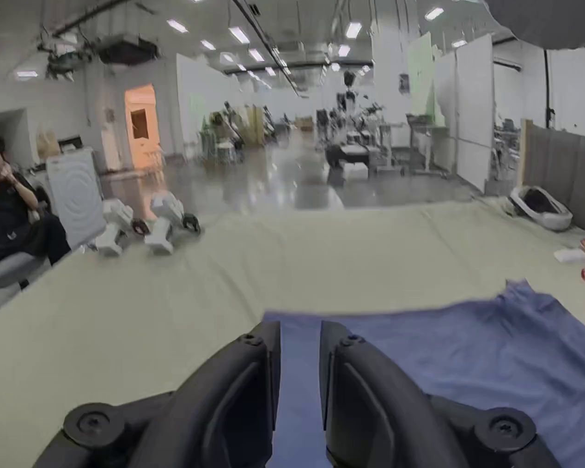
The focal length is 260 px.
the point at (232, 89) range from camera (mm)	6531
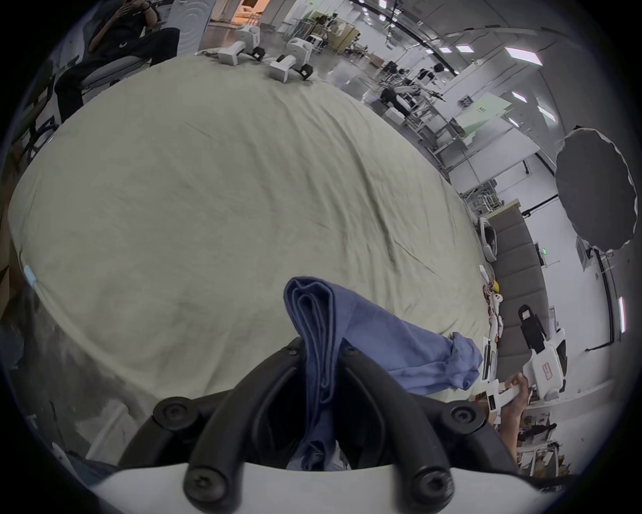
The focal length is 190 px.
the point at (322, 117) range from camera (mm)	455
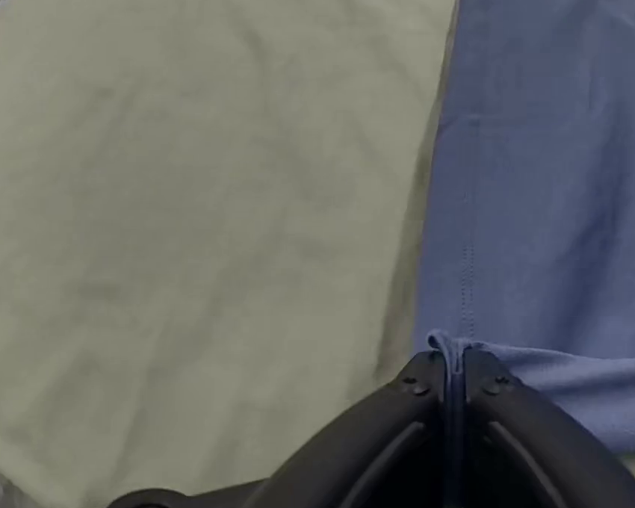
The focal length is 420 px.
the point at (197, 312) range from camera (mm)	197
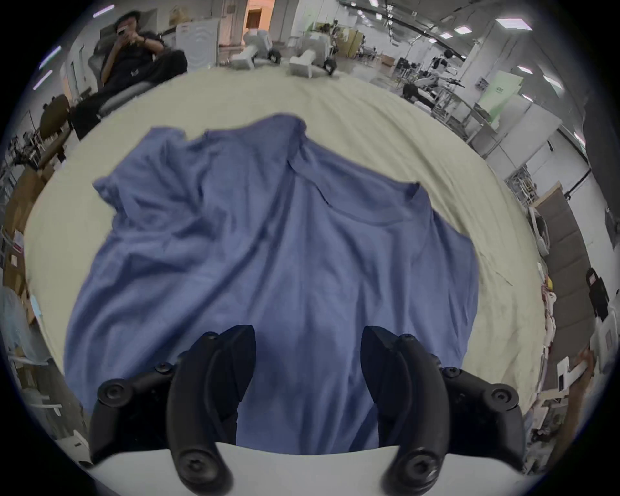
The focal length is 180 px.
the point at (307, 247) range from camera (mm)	158
